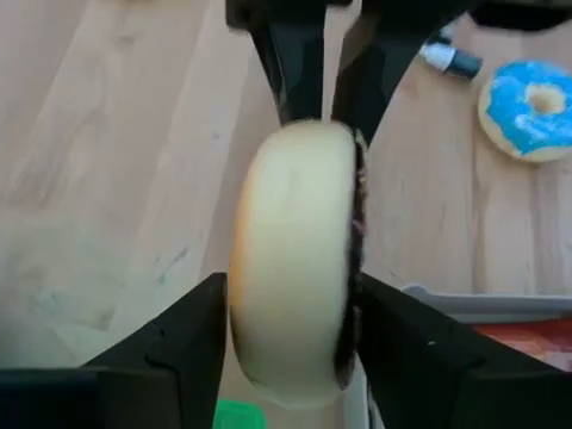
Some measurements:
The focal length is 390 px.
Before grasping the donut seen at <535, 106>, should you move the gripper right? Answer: yes
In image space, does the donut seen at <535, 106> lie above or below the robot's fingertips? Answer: In the camera image, the donut seen at <535, 106> is above the robot's fingertips.
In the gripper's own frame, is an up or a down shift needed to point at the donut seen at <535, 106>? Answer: To aim directly at the donut seen at <535, 106>, the end effector must shift, in its own frame, up.
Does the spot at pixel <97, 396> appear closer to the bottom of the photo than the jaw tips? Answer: Yes.
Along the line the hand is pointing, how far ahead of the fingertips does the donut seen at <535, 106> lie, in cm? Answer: Measured along the approach axis, the fingertips are short of the donut seen at <535, 106> by 20.2cm.
